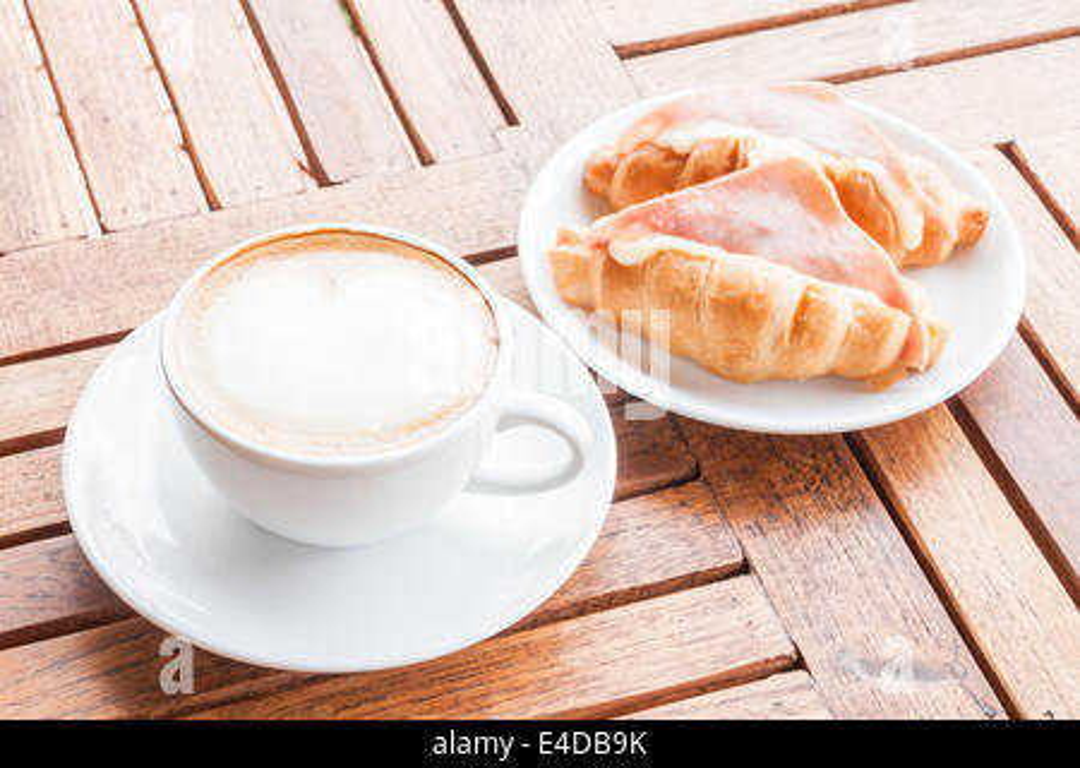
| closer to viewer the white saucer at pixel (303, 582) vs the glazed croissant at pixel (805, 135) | The white saucer. |
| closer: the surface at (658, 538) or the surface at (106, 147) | The surface at (658, 538). |
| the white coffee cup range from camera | 48 centimetres. |
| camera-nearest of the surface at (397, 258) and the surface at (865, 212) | The surface at (397, 258). |
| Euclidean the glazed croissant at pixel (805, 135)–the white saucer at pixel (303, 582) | 23 centimetres. |
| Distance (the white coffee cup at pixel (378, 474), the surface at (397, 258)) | 8 centimetres. |
